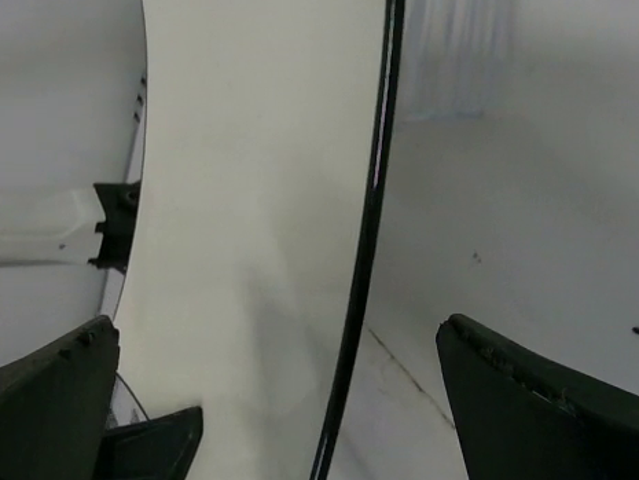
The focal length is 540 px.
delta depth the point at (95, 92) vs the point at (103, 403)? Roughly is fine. around 66 cm
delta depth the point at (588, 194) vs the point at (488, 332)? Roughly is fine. around 19 cm
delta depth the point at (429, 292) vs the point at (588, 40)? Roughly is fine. around 10 cm
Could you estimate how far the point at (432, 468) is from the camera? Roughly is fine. around 42 cm
